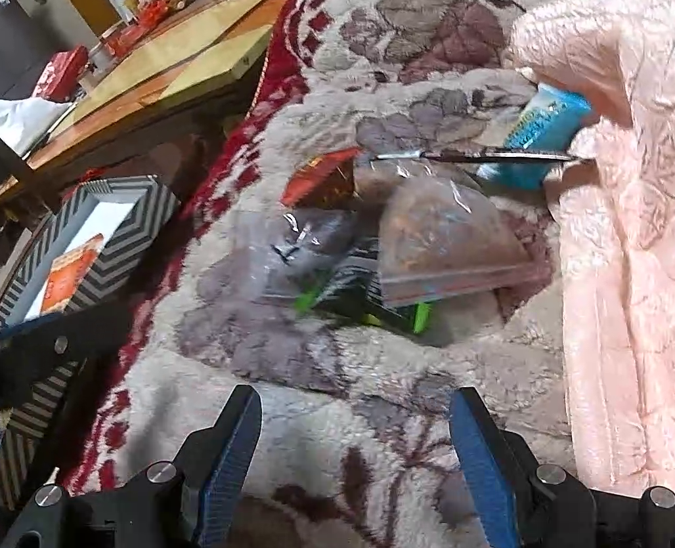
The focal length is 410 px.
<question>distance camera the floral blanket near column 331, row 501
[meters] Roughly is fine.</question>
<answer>about 0.17 m</answer>
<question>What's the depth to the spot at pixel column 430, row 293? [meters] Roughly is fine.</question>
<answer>about 0.18 m</answer>
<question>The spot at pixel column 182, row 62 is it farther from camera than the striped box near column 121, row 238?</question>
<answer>yes</answer>
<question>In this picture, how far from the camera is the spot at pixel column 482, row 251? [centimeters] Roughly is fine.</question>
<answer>about 19 cm</answer>
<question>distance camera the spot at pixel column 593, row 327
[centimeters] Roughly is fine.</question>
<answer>about 15 cm</answer>
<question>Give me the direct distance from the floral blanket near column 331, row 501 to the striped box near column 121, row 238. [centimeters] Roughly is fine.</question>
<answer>about 26 cm</answer>
